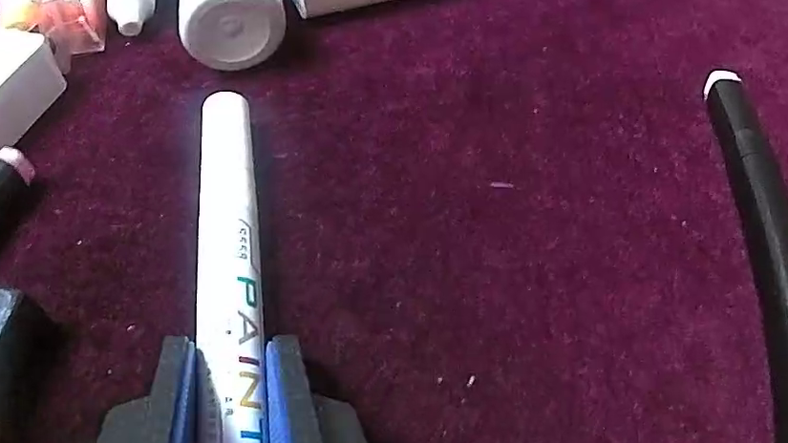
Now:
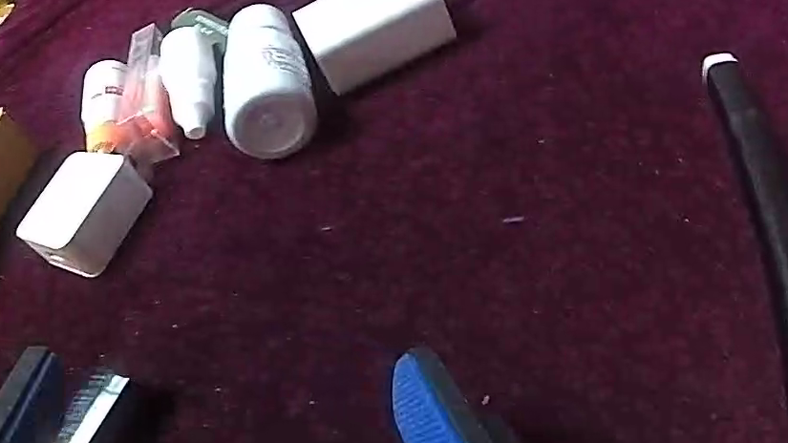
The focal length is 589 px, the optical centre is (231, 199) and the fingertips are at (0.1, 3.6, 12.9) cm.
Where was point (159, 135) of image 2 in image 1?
[86, 24]
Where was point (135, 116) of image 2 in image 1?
out of view
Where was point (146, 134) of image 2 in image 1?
[72, 20]
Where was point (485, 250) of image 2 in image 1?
[469, 214]
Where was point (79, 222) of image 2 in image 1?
out of view
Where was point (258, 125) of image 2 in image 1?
[215, 27]
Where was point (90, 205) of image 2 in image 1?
out of view
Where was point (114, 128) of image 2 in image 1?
[36, 8]
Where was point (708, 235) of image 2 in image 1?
[704, 243]
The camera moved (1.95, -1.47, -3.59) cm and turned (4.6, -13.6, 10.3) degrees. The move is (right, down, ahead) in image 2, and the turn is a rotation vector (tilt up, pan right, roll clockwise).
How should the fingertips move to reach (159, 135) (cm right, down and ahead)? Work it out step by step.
In image 1: (86, 24)
Lens distortion: too large to triangulate
Estimated depth ~ 27.1 cm
Right of the camera = (x - centre x) * depth / focal length = (159 - 231) * 27.1 / 589 = -3.3 cm
Down from the camera = (y - centre y) * depth / focal length = (135 - 199) * 27.1 / 589 = -2.9 cm
From the fingertips = (right, down, depth) - fingertips = (-3.3, -2.9, 27.1) - (0.1, 3.6, 12.9) = (-3.4, -6.5, 14.2) cm
Between the fingers? no
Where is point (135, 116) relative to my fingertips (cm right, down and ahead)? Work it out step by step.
In image 1: out of view, so can't triangulate
Estimated depth ~ 27.7 cm
Right of the camera = (x - centre x) * depth / focal length = (135 - 231) * 27.7 / 589 = -4.5 cm
Down from the camera = (y - centre y) * depth / focal length = (116 - 199) * 27.7 / 589 = -3.9 cm
From the fingertips = (right, down, depth) - fingertips = (-4.5, -3.9, 27.7) - (0.1, 3.6, 12.9) = (-4.6, -7.5, 14.8) cm
Between the fingers? no
